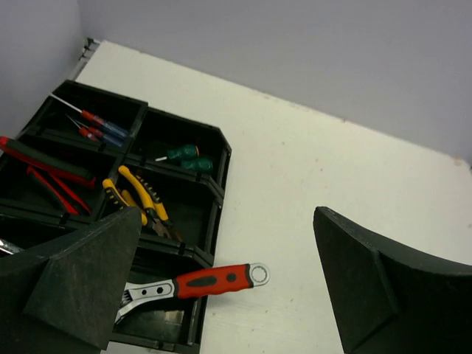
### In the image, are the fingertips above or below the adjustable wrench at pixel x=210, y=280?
Above.

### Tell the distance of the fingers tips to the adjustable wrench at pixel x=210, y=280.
26.6 cm.

